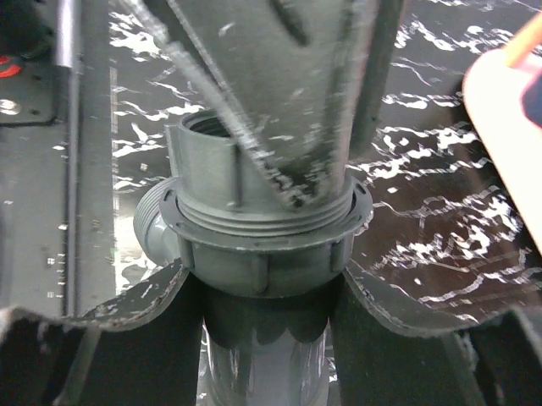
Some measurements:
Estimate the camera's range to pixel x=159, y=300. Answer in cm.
Approx. 8.5 centimeters

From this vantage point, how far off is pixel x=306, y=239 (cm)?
Approx. 8.9 centimeters

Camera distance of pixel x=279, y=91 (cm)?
Approx. 7.6 centimeters

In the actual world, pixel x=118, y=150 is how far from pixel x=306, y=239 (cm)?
Approx. 29.7 centimeters

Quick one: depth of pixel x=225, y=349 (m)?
Approx. 0.120 meters

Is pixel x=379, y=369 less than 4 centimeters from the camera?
Nope

